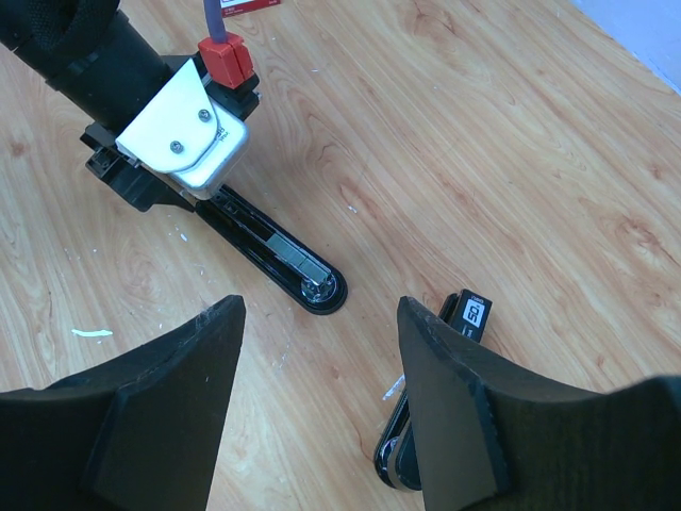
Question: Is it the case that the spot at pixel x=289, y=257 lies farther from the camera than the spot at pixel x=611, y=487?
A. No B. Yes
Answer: B.

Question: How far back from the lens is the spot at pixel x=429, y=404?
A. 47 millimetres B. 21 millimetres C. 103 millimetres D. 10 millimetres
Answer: C.

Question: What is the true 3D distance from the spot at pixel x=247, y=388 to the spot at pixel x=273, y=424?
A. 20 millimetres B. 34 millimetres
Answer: B.

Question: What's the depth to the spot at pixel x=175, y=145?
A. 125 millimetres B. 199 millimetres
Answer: B.

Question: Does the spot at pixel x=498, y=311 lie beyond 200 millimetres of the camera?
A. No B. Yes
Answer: B.

